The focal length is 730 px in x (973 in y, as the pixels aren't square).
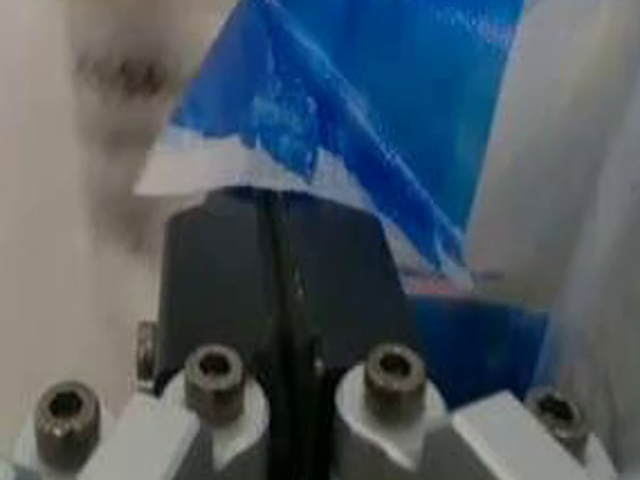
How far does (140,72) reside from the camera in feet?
1.188

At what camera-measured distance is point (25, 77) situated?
351 mm

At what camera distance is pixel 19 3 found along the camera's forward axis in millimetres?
335

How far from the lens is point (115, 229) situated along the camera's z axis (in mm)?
416

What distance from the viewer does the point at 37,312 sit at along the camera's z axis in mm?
401

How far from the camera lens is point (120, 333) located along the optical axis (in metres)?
0.448

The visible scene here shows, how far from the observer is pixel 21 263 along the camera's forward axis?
38.4 cm
